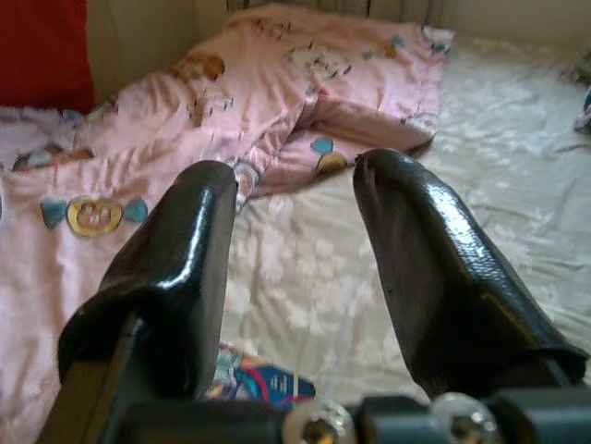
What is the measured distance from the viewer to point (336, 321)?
0.473 metres

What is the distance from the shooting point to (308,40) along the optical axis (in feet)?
3.581

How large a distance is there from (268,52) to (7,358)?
901 millimetres

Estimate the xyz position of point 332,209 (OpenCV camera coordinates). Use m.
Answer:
(0.063, -0.017, 0.629)

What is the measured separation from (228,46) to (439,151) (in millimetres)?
658

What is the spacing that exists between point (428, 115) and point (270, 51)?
0.475 m

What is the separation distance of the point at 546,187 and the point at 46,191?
2.796 feet

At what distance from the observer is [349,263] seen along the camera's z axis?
0.545 m

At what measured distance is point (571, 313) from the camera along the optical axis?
1.645 ft

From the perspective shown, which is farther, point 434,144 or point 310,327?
point 434,144

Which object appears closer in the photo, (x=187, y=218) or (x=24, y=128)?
(x=187, y=218)

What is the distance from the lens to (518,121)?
86.0 cm

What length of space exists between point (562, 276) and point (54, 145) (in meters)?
0.889

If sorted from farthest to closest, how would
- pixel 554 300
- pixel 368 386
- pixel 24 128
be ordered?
pixel 24 128
pixel 554 300
pixel 368 386

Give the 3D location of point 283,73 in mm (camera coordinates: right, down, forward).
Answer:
(-30, -368, 935)

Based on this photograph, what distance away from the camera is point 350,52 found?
105.2cm

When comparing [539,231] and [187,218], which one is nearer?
[187,218]

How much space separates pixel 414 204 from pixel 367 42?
1173 mm

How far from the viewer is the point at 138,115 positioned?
0.765 meters

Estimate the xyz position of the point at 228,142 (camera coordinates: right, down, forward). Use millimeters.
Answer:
(-117, -133, 643)

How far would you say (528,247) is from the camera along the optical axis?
58.7 cm

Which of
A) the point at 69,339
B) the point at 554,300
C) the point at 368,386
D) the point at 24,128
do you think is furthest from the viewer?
the point at 24,128

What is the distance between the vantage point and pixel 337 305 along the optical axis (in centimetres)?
49.0
